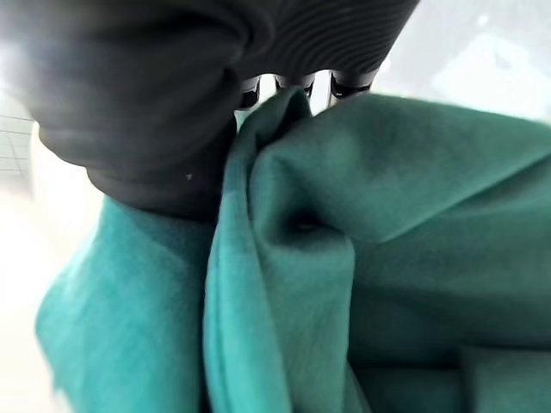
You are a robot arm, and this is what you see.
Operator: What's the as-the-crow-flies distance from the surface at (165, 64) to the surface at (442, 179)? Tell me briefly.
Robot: Approximately 62 millimeters.
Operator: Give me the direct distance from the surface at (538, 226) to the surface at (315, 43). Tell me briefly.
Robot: Roughly 74 millimeters.
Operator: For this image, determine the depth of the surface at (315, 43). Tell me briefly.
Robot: Around 69 millimeters.
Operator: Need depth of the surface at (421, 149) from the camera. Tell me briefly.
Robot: 63 millimeters or so.
